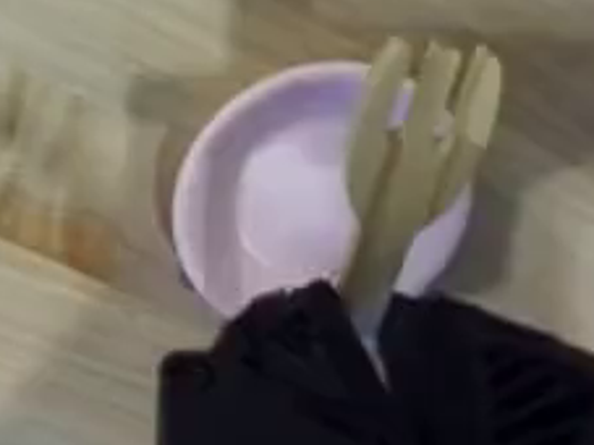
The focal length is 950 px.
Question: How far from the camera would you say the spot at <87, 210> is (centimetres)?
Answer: approximately 25.3 centimetres

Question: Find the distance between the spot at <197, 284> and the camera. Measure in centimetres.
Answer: approximately 25.7 centimetres

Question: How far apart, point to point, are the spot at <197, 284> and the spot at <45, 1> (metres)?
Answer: approximately 0.084 metres

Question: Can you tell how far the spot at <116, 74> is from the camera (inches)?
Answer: approximately 9.4 inches

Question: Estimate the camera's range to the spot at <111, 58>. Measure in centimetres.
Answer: approximately 23.7 centimetres

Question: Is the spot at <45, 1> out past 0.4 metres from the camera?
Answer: nope

